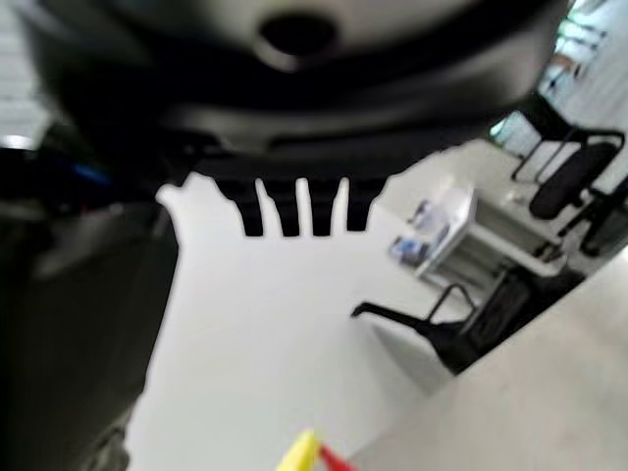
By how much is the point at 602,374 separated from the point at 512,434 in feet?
0.375

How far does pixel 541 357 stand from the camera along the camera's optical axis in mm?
348

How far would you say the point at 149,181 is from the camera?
0.076 meters

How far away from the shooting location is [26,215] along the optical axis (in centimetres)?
6.1

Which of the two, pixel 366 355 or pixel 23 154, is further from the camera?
pixel 366 355

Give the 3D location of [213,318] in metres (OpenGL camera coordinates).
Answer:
(-0.320, -0.236, -0.952)

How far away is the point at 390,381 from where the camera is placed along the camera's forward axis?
1.101 m

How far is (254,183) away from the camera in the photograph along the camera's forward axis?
0.103m

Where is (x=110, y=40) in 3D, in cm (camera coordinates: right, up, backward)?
(-2.9, 2.9, -4.2)

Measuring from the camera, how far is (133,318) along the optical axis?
8.3 cm

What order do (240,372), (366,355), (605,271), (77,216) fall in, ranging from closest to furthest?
(77,216) → (605,271) → (240,372) → (366,355)

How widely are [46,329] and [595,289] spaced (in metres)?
0.466

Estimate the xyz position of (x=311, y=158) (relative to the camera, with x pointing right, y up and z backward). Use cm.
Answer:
(0.0, 2.0, -6.9)

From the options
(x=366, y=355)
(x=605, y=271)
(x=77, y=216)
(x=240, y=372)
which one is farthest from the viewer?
(x=366, y=355)

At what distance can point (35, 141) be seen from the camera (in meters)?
0.072

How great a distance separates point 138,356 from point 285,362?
37.20 inches

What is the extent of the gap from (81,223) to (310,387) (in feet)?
3.281

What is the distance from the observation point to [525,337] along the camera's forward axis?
405 millimetres

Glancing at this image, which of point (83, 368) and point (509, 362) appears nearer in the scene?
point (83, 368)

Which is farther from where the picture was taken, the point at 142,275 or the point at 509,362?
the point at 509,362

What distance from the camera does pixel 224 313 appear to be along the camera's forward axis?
3.218ft

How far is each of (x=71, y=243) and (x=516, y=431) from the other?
1.365ft

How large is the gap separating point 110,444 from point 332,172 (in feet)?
0.370
